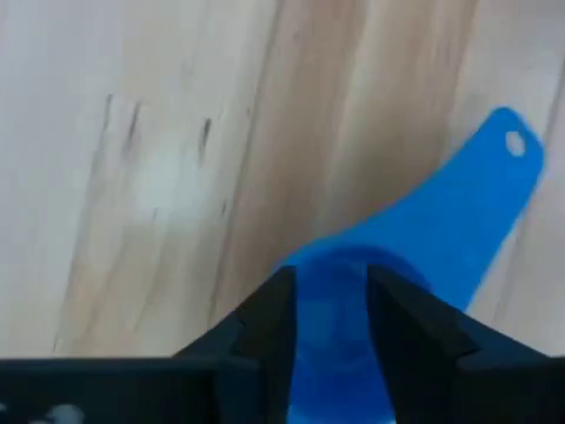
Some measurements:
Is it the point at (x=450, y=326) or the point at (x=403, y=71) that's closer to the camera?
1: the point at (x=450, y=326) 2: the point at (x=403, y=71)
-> 1
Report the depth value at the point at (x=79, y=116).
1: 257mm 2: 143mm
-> 2
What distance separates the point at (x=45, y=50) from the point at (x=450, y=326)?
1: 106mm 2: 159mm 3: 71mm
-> 2
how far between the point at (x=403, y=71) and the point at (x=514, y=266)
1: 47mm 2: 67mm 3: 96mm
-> 3
